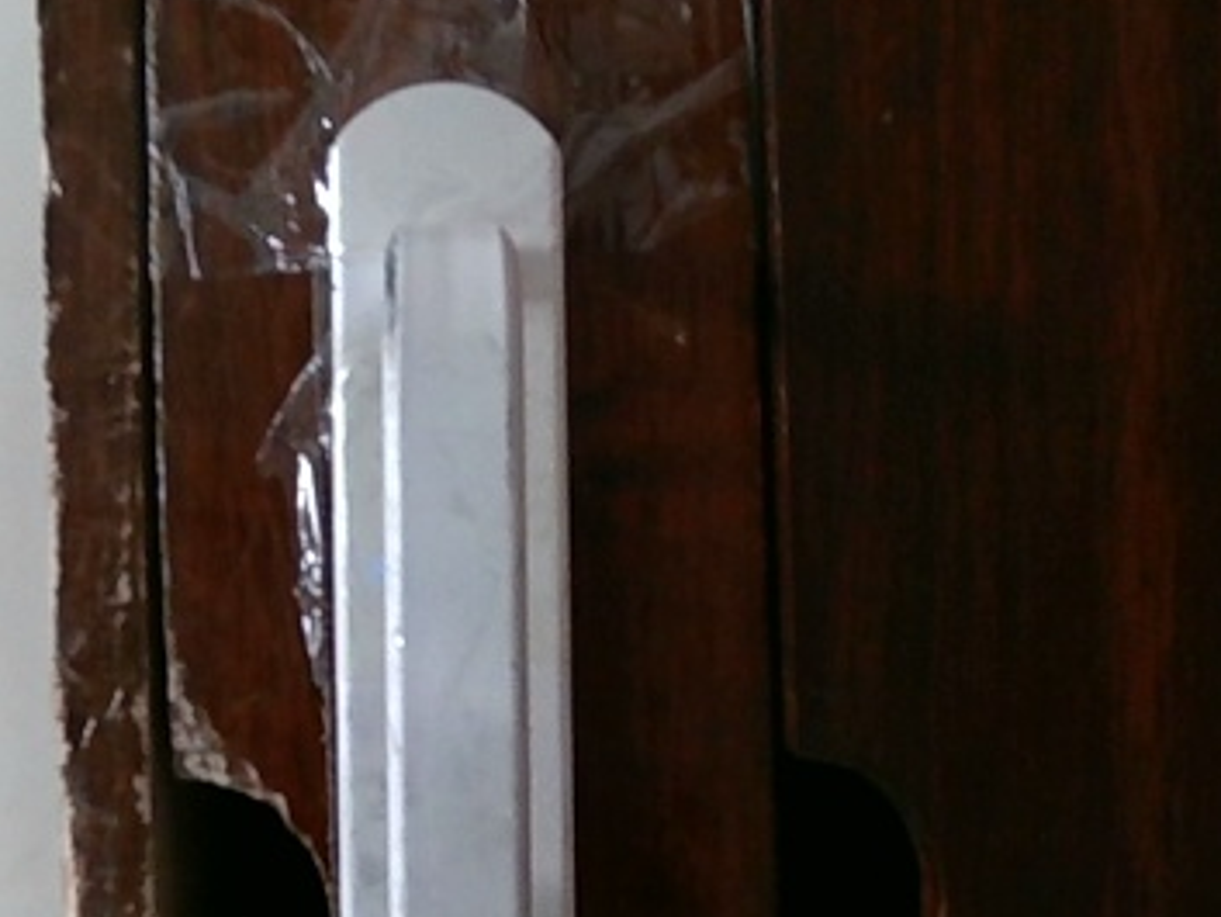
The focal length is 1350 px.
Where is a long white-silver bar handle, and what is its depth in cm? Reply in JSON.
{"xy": [444, 790], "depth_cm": 15.5}
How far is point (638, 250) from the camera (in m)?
0.182
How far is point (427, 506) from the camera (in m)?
0.154
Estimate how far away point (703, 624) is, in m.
0.183
